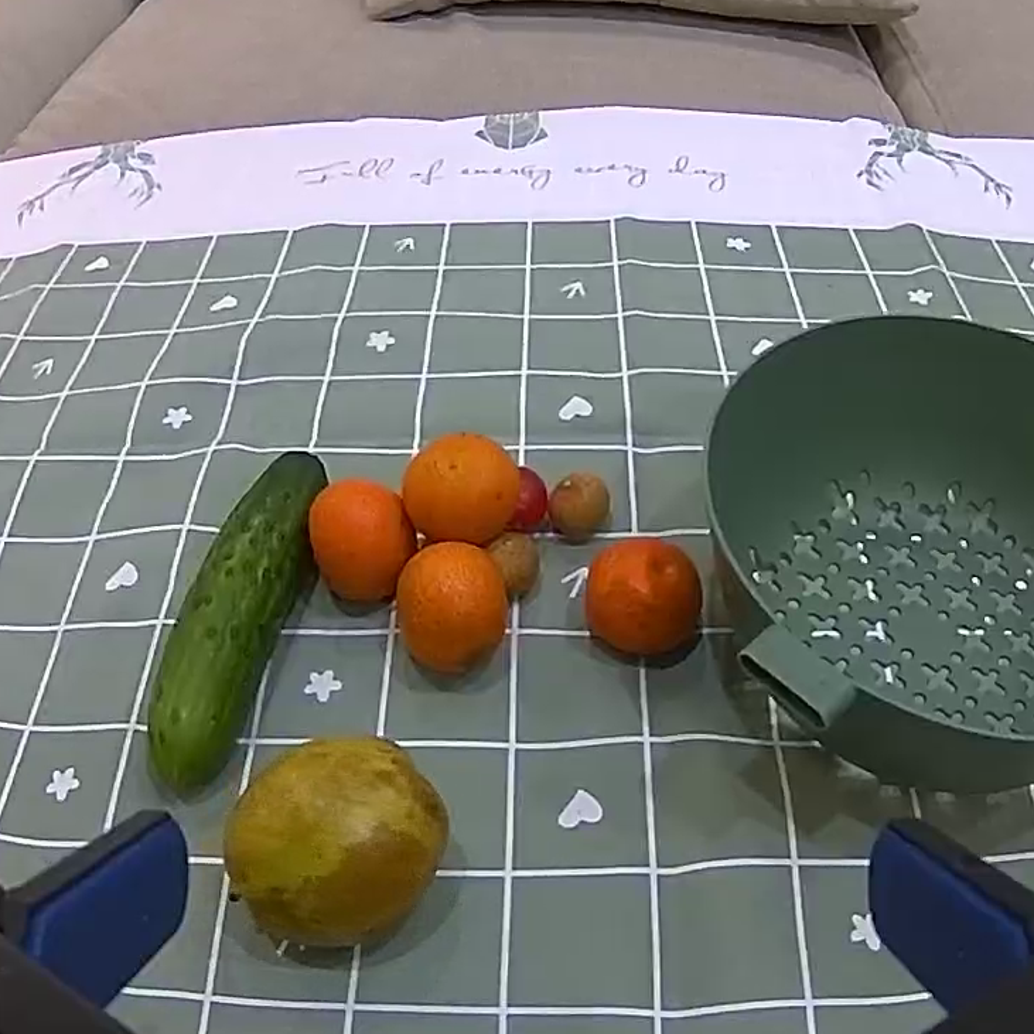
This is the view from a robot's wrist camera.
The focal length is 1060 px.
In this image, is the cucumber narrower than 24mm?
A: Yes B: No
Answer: B
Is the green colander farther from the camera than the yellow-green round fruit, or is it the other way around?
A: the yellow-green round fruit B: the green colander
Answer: B
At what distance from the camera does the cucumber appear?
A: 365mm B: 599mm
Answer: A
